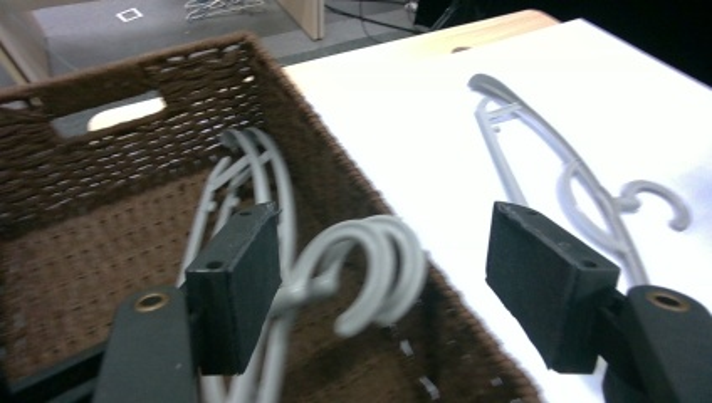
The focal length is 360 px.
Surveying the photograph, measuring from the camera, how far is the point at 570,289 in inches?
2.82

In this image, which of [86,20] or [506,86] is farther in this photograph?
[86,20]

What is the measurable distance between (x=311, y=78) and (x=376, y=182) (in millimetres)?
224

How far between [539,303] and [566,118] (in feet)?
1.555

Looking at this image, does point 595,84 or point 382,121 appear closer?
point 382,121

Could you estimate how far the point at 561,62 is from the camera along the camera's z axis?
0.562 m

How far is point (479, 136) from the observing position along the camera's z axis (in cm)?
43.3

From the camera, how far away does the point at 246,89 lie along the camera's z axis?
0.346m

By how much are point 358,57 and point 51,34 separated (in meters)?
1.886

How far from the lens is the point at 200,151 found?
1.187 ft

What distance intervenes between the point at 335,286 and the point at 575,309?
140 millimetres

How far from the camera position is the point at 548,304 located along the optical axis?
78mm

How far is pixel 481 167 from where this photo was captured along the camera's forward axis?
1.317 feet

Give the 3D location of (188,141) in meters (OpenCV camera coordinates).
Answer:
(-0.160, -0.057, 0.350)

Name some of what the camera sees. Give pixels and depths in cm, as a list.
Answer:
- basket (126, 79): 28.4 cm

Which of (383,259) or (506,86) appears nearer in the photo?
(383,259)

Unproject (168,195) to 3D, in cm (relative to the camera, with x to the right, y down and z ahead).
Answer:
(-17.4, -0.5, 34.0)

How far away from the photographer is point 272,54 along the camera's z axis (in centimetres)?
171.2
